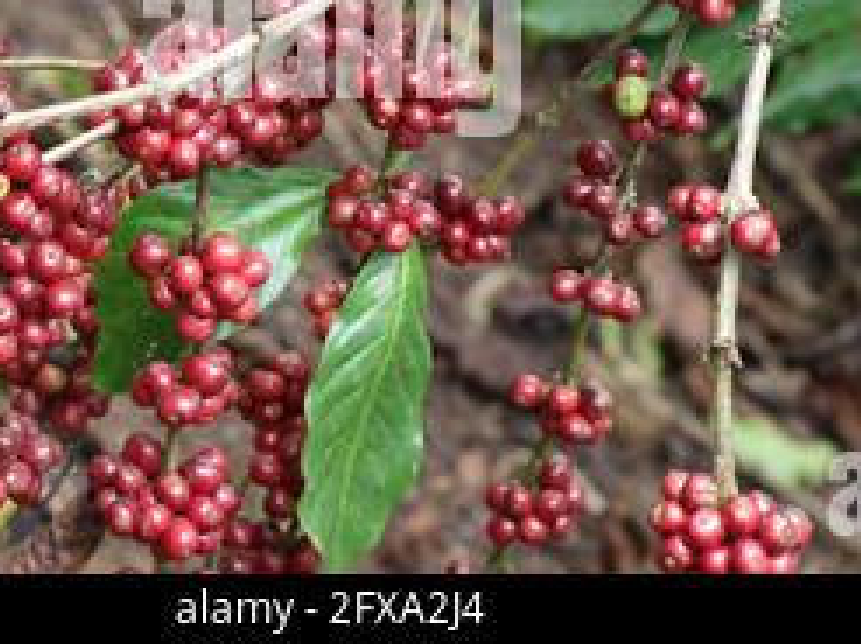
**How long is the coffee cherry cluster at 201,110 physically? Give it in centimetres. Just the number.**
6.9

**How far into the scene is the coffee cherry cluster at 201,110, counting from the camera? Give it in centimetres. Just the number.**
91.2

